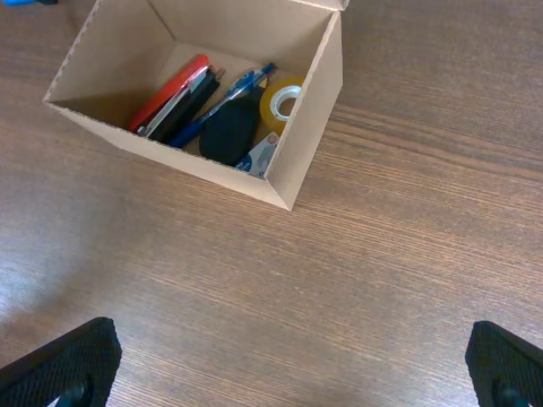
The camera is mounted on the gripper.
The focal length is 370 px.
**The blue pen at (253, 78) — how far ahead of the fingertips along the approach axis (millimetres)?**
The blue pen at (253, 78) is 302 mm ahead.

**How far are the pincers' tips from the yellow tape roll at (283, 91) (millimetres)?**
The yellow tape roll at (283, 91) is 282 mm away.

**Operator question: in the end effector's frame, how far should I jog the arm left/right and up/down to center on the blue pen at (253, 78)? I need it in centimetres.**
To center the blue pen at (253, 78) on the tool axis, the gripper moves 4 cm to the left and 3 cm up.

